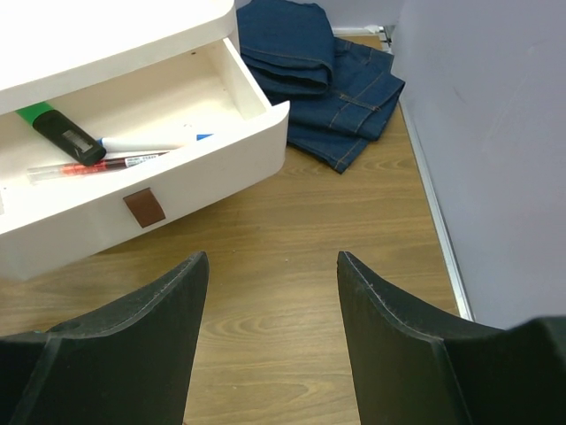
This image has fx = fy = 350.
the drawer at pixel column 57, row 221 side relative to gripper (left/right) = Left
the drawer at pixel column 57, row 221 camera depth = 237 mm
